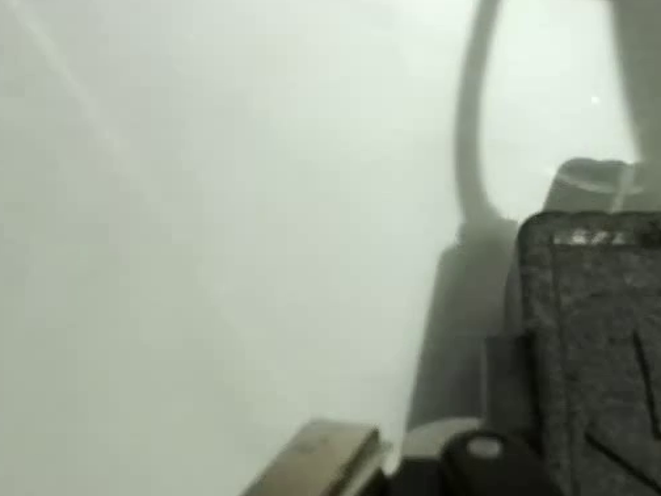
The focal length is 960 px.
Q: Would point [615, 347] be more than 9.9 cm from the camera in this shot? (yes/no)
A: yes
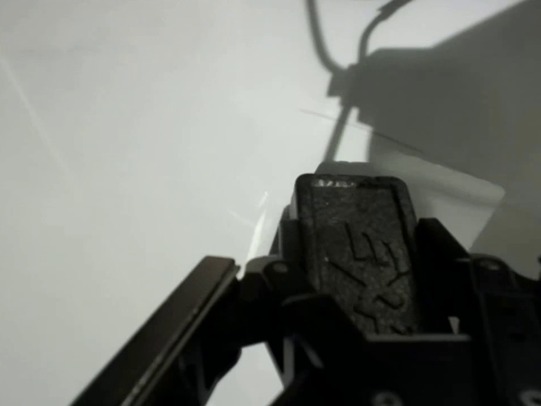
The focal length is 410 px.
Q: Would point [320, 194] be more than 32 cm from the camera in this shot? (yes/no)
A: no
